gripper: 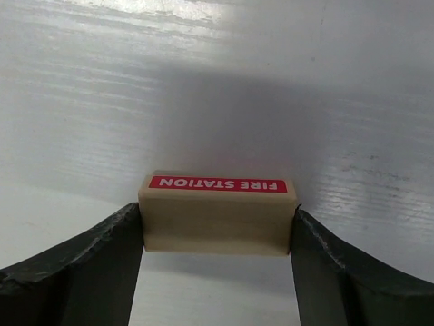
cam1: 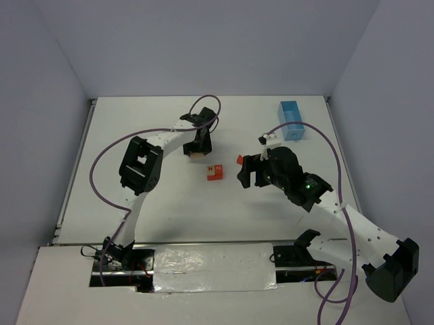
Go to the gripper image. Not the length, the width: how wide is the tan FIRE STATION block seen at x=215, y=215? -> 30 mm
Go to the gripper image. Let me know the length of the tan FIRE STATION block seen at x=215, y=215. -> 57 mm
